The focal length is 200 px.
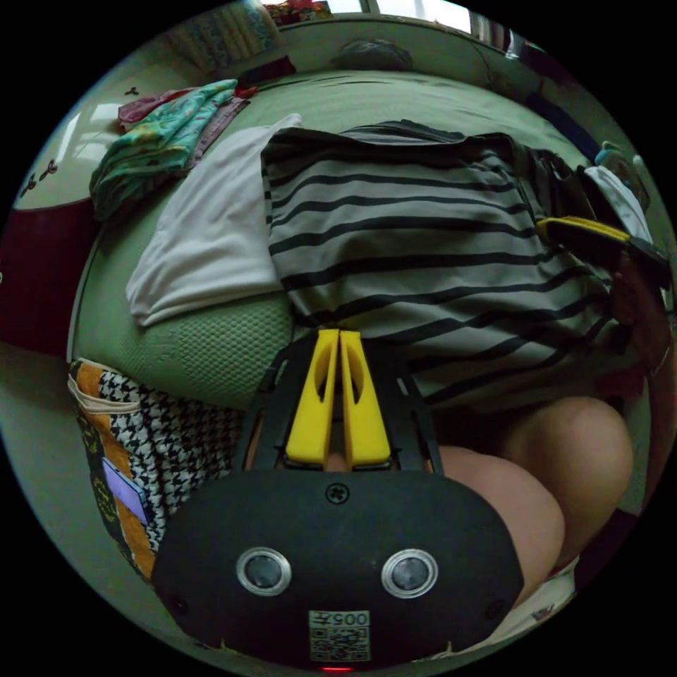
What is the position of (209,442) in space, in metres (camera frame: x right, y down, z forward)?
(-0.253, 0.189, 0.301)

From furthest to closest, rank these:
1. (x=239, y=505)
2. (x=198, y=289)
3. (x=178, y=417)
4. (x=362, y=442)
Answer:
1. (x=178, y=417)
2. (x=198, y=289)
3. (x=362, y=442)
4. (x=239, y=505)

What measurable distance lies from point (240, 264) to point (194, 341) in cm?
9.2

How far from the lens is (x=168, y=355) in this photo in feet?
0.561

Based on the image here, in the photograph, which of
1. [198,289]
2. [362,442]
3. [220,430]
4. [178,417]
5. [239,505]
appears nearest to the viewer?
[239,505]

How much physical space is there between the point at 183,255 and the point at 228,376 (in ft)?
0.492

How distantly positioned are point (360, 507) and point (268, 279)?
0.171 meters

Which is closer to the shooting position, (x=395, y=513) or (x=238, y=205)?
(x=395, y=513)

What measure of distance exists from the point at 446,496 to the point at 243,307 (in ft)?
0.631

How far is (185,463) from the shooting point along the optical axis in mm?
237

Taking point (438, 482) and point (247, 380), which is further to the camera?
point (247, 380)

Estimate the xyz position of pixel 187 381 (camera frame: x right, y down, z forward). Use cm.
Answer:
(-17.1, 4.2, 18.0)

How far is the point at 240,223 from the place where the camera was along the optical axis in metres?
0.174

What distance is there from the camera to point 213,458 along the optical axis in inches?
11.94

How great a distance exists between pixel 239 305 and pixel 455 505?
20.1 centimetres

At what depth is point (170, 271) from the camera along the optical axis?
0.166 metres

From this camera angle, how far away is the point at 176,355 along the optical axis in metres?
0.171

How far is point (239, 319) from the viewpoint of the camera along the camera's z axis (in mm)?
168

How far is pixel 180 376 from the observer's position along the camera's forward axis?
0.177 metres

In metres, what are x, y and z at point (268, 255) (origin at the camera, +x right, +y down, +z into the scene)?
(-0.069, -0.084, 0.170)

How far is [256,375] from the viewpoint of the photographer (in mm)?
170

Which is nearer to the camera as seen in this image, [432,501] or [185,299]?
[432,501]

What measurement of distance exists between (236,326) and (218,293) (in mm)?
38
